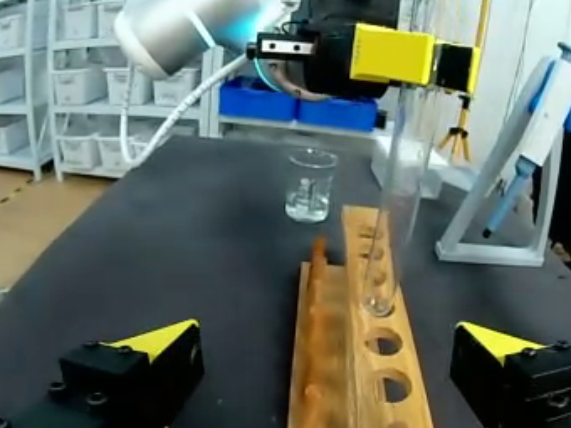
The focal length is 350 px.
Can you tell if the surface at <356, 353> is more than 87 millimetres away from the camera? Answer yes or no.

yes

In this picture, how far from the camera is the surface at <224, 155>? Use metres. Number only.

0.667

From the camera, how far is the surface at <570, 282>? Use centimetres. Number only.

35.9

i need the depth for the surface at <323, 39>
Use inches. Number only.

7.7

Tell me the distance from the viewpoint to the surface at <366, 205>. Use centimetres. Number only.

52.5

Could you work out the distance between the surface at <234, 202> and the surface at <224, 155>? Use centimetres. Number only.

19.6

